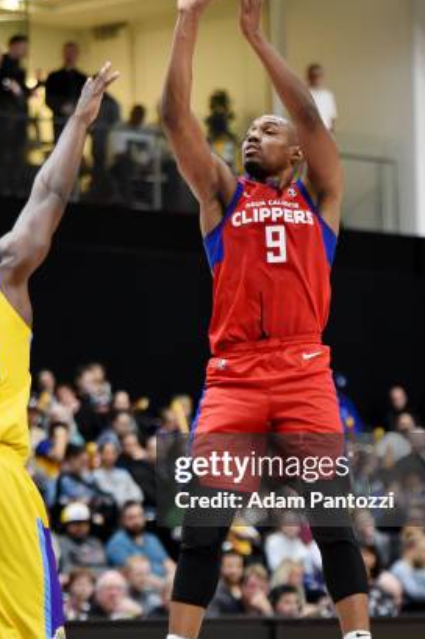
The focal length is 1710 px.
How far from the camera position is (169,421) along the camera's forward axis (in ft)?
53.4

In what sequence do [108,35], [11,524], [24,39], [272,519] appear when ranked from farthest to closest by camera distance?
[108,35] → [24,39] → [272,519] → [11,524]

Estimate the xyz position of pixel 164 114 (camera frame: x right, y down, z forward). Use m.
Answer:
(-0.20, -0.87, 7.33)

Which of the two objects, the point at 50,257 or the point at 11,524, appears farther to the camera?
the point at 50,257

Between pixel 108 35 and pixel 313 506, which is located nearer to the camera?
pixel 313 506

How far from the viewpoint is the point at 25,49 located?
62.5 feet

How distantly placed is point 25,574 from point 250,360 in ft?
4.90

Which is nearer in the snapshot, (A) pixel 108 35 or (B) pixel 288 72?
(B) pixel 288 72

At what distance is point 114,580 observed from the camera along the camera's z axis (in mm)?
12866

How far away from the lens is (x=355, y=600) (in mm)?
7248

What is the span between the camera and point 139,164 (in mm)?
18979

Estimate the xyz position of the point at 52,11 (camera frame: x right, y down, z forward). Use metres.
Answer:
(-2.02, -3.88, 21.66)

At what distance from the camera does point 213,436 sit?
736cm

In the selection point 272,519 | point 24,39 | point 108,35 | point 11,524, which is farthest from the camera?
point 108,35

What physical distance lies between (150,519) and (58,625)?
8.32 metres

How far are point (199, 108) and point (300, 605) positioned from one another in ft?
31.5

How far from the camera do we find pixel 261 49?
737 cm

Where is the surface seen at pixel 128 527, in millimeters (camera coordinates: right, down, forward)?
(-684, 1700, 14038)

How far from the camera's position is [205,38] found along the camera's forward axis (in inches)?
896

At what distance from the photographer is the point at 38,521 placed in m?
6.61

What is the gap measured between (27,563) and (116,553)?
7444 millimetres

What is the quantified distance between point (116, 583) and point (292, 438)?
5760 millimetres

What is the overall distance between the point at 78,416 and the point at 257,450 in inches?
323
